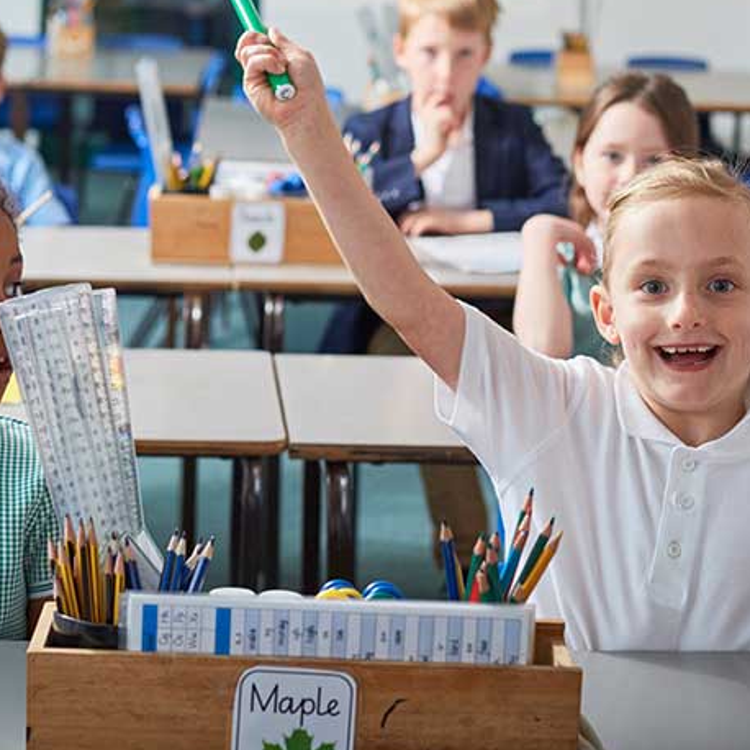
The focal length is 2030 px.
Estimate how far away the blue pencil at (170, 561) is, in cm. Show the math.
Edges: (178, 530), (170, 592)
Real size parallel to the image plane ≈ 4.1 cm
Size in the image = sqrt((178 - 170)^2 + (592 - 530)^2) = 63 px
Depth = focal length * real size / size in the image = 2030 * 4.1 / 63 = 132.1 cm
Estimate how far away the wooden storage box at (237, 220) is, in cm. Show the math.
Edges: (148, 229), (328, 235)
Real size parallel to the image plane ≈ 32.3 cm
Size in the image = sqrt((328 - 148)^2 + (235 - 229)^2) = 180 px
Depth = focal length * real size / size in the image = 2030 * 32.3 / 180 = 364.3 cm
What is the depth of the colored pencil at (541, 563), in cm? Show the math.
Edges: (561, 533), (516, 602)
Real size parallel to the image plane ≈ 5.4 cm
Size in the image = sqrt((561 - 516)^2 + (602 - 533)^2) = 82 px
Depth = focal length * real size / size in the image = 2030 * 5.4 / 82 = 133.7 cm
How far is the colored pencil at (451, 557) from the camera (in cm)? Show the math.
Edges: (444, 524), (456, 600)
Real size parallel to the image plane ≈ 5.3 cm
Size in the image = sqrt((456 - 444)^2 + (600 - 524)^2) = 77 px
Depth = focal length * real size / size in the image = 2030 * 5.3 / 77 = 139.7 cm
